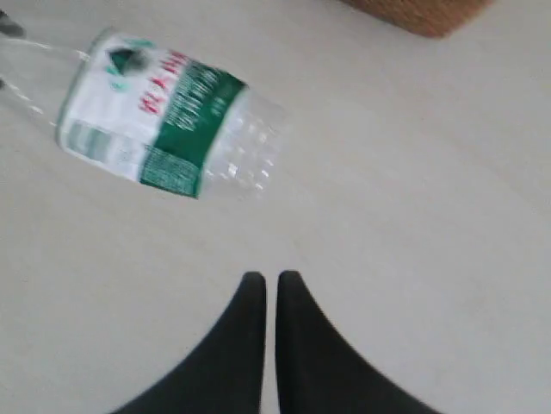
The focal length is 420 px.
Pixel (435, 198) — depth?
1: 210 mm
2: 134 mm
3: 512 mm
4: 328 mm
Answer: 4
Pixel (368, 348) — depth?
1: 614 mm
2: 325 mm
Answer: 2
Pixel (473, 120) — depth?
1: 628 mm
2: 329 mm
Answer: 2
Pixel (499, 282) — depth?
1: 323 mm
2: 175 mm
Answer: 1
Pixel (516, 128) — depth?
1: 196 mm
2: 327 mm
3: 70 mm
4: 117 mm
Answer: 2
Pixel (85, 366) — depth?
1: 69 mm
2: 152 mm
3: 335 mm
4: 736 mm
Answer: 3
Let me know the depth of pixel (386, 53).
1: 689 mm
2: 334 mm
Answer: 2
